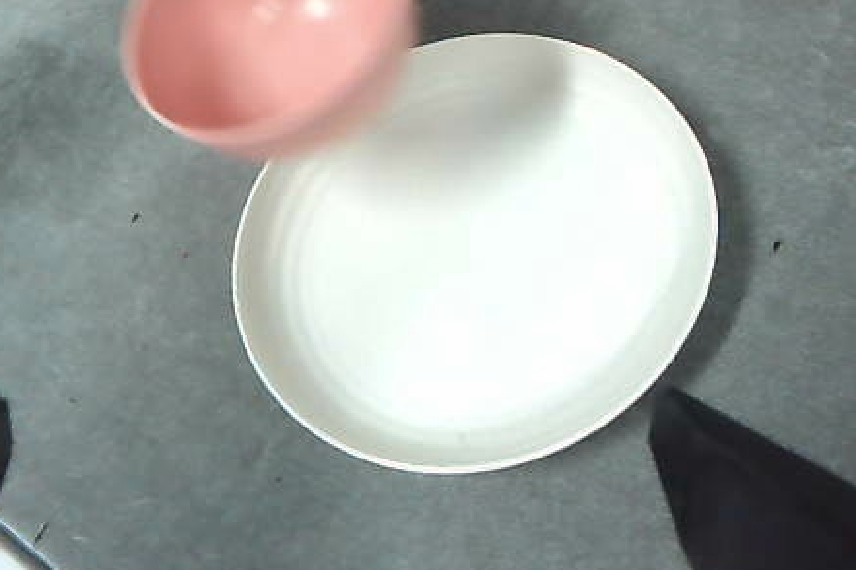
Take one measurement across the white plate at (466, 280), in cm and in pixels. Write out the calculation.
True size ≈ 19.7 cm
Edge pixels: (289, 409), (673, 109)
Size in pixels = √((673 - 289)² + (409 - 109)²) = 487 px
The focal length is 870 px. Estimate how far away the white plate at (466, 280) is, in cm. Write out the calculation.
Distance = focal length · true size / size in pixels = 870 · 19.7 / 487 = 35.2 cm
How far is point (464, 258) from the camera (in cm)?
37.5
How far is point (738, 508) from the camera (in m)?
0.098
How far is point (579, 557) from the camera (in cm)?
31.0
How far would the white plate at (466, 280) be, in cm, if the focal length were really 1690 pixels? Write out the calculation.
Distance = focal length · true size / size in pixels = 1690 · 19.7 / 487 = 68.4 cm
